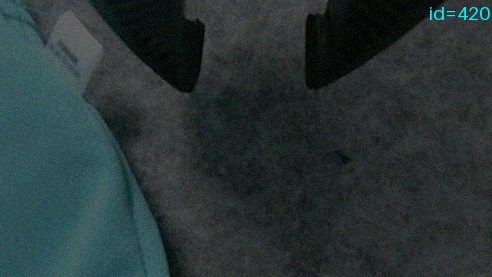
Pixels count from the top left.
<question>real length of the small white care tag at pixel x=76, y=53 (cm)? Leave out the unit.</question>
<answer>2</answer>
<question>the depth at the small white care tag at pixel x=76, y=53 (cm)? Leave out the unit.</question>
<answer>14</answer>
